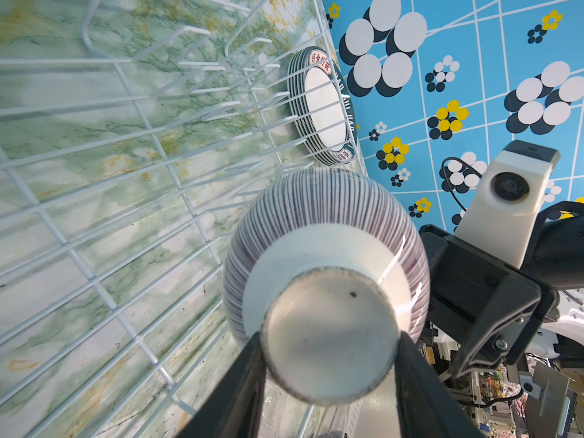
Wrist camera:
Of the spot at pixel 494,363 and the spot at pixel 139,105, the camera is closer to the spot at pixel 494,363.
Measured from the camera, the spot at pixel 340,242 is 9.4 centimetres away.
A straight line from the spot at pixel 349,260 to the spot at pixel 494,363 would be 15.8 centimetres long.
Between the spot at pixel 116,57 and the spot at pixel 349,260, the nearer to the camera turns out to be the spot at pixel 349,260.
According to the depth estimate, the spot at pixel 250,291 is 10.4 centimetres from the camera.
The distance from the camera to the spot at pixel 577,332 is 26.6 centimetres.
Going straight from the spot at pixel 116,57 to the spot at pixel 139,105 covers 3.7 centimetres.
